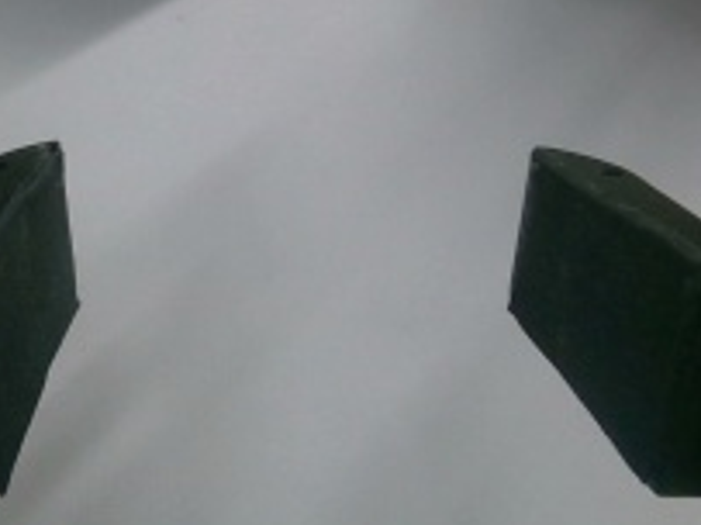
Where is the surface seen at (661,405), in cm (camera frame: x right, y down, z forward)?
(3.3, 1.5, 8.6)

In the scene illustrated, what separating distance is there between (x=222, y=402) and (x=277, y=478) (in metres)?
0.018

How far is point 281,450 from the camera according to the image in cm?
14.8

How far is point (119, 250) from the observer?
0.151 metres

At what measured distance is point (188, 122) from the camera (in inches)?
6.70

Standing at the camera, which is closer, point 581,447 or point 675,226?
point 675,226

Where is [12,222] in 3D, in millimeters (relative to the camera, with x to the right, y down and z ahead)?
(-38, -4, 80)

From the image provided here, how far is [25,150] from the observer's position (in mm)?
94

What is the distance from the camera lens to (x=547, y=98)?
0.708ft

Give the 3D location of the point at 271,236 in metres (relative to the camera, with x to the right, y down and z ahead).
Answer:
(-0.018, -0.006, 0.166)

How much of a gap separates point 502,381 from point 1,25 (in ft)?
0.459

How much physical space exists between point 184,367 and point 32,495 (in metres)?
0.036

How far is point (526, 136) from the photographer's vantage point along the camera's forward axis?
207 mm

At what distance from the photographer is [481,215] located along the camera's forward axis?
0.625ft

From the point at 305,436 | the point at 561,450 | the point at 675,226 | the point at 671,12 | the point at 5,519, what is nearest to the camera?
the point at 675,226

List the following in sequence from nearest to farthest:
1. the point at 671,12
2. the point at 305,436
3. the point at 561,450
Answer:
the point at 305,436, the point at 561,450, the point at 671,12

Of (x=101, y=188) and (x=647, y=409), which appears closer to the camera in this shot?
(x=647, y=409)

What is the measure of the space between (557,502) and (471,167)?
0.264ft

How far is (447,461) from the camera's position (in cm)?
16.1

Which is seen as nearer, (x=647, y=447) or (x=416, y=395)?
(x=647, y=447)

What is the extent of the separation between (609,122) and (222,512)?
152 millimetres

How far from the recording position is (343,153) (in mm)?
183

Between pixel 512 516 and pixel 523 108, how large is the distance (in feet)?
0.349
